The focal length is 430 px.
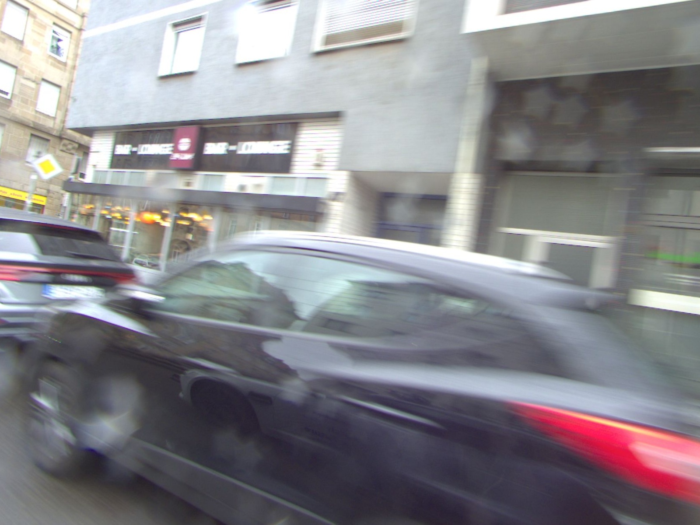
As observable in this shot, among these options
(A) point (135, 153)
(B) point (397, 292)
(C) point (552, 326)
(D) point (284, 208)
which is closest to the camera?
(C) point (552, 326)

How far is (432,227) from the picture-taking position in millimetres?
7964

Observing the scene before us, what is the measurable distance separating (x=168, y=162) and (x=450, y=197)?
7.24m

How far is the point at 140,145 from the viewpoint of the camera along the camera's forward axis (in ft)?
38.0

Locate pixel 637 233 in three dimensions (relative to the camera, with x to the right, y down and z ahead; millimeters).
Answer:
(3661, -353, 5388)

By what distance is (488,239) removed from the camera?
6.51 meters

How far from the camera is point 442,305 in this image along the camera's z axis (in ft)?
5.60

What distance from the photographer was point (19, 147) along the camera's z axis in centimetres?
2533

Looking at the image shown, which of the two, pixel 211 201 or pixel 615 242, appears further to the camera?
pixel 211 201

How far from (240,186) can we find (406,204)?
3.66 meters

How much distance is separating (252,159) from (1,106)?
23.5 meters

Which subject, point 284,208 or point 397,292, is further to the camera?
point 284,208

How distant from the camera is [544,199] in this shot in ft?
21.6

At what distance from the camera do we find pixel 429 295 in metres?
1.76

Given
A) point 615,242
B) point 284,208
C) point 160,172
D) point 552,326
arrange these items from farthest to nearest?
point 160,172 > point 284,208 > point 615,242 > point 552,326

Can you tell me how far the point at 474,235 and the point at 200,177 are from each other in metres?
6.72

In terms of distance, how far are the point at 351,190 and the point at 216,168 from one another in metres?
3.88

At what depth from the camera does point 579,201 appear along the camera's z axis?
628 centimetres

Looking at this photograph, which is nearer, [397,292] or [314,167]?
[397,292]

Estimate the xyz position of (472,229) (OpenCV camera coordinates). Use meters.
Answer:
(1.86, -0.48, 6.52)

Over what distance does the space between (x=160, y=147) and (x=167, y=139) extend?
0.94 feet

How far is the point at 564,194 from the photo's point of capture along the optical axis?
6.37 metres

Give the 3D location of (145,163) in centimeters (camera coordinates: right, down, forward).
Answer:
(-533, -248, 1150)
